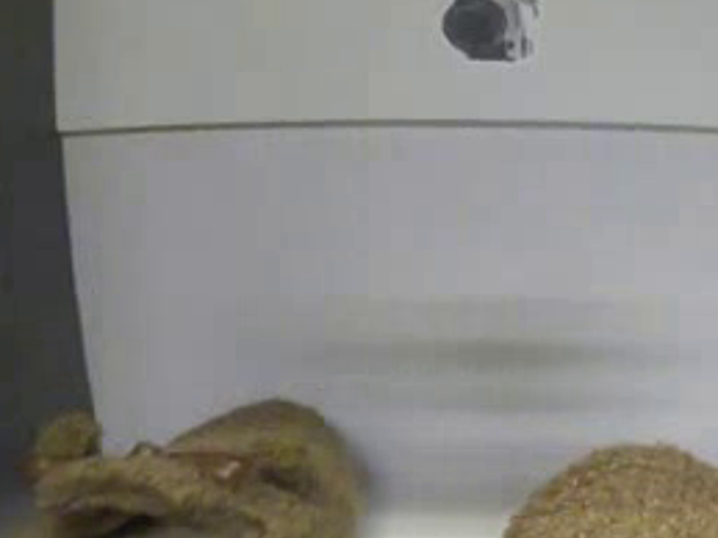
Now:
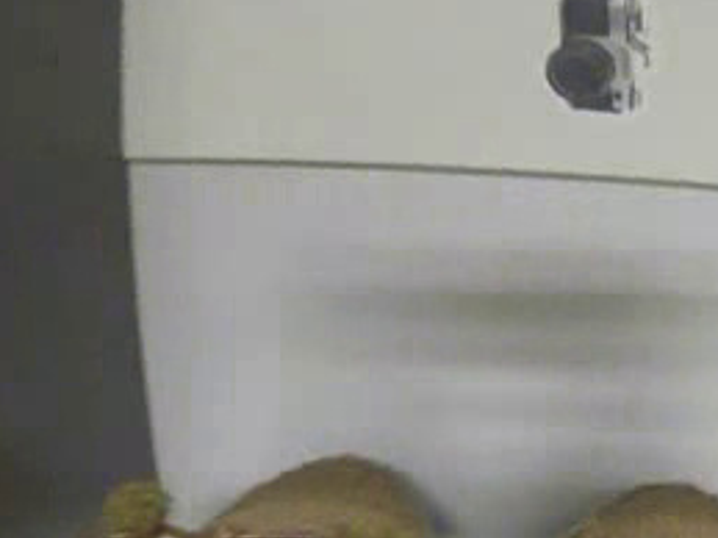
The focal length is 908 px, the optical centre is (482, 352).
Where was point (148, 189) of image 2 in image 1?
[80, 159]
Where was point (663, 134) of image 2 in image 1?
[556, 78]
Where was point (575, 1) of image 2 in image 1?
out of view
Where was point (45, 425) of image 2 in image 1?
out of view
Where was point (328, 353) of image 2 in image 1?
[255, 306]
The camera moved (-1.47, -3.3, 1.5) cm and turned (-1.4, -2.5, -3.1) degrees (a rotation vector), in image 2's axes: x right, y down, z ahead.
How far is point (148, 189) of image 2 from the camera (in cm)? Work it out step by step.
In image 1: (80, 159)
Lens distortion: too large to triangulate
Depth by eye ≈ 30.3 cm
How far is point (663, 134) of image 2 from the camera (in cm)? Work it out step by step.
In image 1: (556, 78)
Lens distortion: too large to triangulate
Depth by eye ≈ 29.1 cm
